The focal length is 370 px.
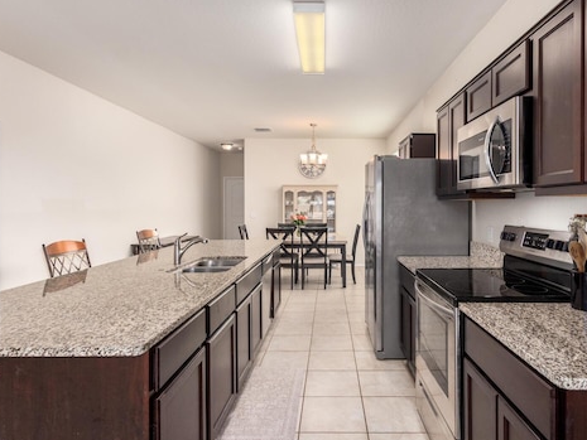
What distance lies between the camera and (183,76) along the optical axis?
153 inches

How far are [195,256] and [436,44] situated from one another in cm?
266

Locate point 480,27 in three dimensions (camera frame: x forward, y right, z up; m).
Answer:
(2.61, 1.40, 1.45)

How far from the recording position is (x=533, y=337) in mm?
1166

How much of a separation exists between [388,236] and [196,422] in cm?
196

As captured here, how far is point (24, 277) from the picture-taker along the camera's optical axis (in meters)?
3.75

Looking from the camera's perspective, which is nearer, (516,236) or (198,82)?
(516,236)

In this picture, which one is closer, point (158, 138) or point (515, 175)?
point (515, 175)

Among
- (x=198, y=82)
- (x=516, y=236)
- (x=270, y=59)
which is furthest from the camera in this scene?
(x=198, y=82)

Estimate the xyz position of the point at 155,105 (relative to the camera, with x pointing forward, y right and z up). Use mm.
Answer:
(5131, -1840, 1562)

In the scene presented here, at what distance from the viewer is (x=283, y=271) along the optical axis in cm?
699

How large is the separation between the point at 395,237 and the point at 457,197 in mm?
616

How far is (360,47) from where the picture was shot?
303cm

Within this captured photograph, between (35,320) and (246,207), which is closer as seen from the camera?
(35,320)

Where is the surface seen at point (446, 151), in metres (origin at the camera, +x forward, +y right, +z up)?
(2.69, 1.16, 0.52)

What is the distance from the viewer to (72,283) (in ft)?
7.06

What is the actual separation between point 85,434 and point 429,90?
4.22 metres

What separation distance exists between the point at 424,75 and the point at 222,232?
744 cm

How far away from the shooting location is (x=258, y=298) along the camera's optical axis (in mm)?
3109

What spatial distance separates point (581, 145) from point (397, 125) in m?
5.17

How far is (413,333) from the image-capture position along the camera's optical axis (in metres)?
2.65

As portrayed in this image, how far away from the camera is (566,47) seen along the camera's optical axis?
1.29m

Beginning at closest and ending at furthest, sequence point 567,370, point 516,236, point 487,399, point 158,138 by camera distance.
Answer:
point 567,370 < point 487,399 < point 516,236 < point 158,138
